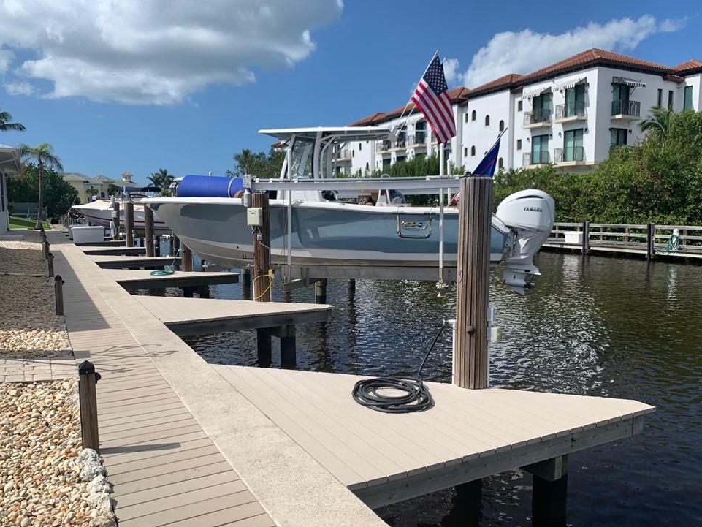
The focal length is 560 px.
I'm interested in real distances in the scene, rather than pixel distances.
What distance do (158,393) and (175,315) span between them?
399 centimetres

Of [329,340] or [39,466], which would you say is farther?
[329,340]

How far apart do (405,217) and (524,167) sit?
3090cm

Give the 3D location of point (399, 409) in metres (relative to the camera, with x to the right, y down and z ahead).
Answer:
(0.45, 1.36, 5.23)

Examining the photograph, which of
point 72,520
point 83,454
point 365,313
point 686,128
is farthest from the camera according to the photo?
point 686,128

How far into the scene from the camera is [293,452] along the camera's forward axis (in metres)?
4.00

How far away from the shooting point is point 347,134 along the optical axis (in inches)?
529

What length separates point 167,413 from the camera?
4.74 m

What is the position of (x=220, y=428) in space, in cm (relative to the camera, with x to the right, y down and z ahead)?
(-102, 129, 438)

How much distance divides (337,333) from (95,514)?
9492 millimetres

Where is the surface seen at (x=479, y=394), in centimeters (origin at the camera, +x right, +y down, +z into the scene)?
(132, 134, 580)

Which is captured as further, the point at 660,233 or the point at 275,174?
the point at 275,174

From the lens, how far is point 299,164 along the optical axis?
44.6 feet

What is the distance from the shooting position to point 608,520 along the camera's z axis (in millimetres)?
5431

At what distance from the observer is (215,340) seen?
40.1ft

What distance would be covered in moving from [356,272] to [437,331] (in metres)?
2.28

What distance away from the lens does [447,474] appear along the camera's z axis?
4.19 m

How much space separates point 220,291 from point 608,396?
42.6 feet

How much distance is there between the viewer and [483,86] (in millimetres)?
45444

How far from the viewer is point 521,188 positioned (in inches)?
1322

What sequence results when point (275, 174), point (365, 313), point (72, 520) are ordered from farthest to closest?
1. point (275, 174)
2. point (365, 313)
3. point (72, 520)

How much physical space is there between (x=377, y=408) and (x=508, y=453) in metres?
1.29

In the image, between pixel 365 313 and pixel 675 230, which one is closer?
pixel 365 313
